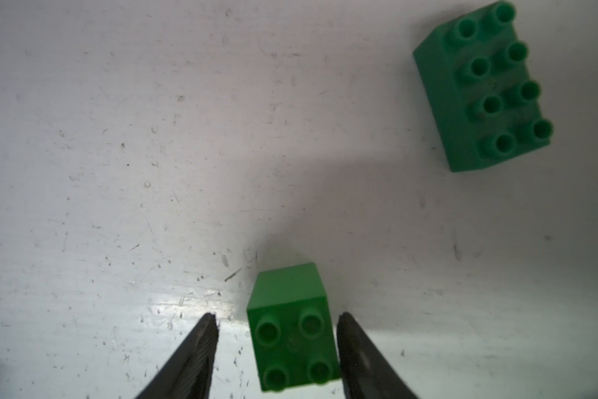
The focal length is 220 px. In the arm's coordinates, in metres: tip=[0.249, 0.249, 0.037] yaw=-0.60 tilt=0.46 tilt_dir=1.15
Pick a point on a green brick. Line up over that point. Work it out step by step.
Green brick: at (481, 90)
Going straight down, the gripper lands at: (278, 324)
Offset right in the picture: about 0.091 m
Offset up in the picture: about 0.097 m
Picture right, in the arm's axes = (cos(yaw), sin(yaw)) = (cos(-0.60), sin(-0.60)) = (0.825, -0.565)
Picture up, in the arm's axes = (-sin(yaw), cos(yaw)) = (0.565, 0.825)
Move = offset right * picture right + offset up * picture up = 0.091 * (0.825, -0.565) + 0.097 * (0.565, 0.825) = (0.130, 0.029) m
New position = tip + move = (0.249, 0.249) + (0.130, 0.029) = (0.379, 0.278) m
Distance to move = sqrt(0.130^2 + 0.029^2) = 0.133 m
Lined up already (within 0.02 m)? 0.133 >= 0.02, so no
